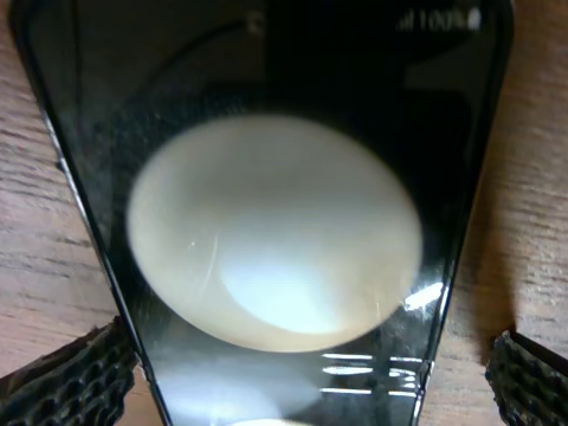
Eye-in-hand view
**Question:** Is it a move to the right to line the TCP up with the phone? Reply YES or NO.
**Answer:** YES

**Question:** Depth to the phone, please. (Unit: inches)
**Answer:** ~2.4 in

